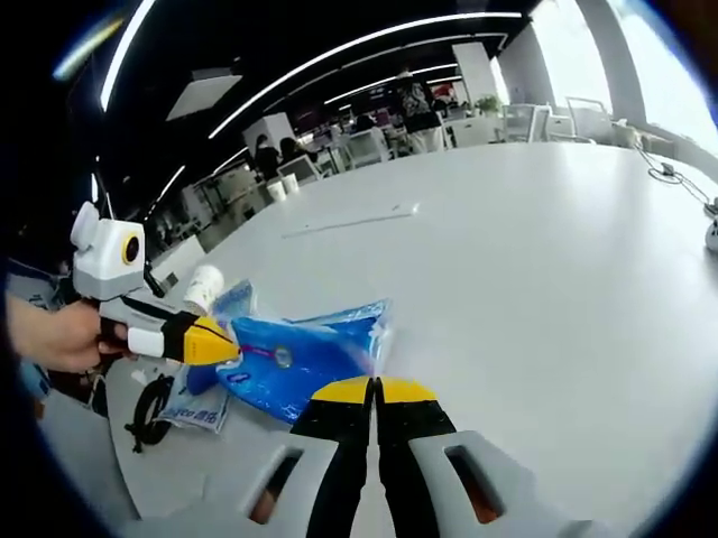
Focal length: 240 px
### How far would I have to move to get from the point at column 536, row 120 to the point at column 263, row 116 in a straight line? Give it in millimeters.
5636

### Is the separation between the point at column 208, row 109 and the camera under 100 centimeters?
no

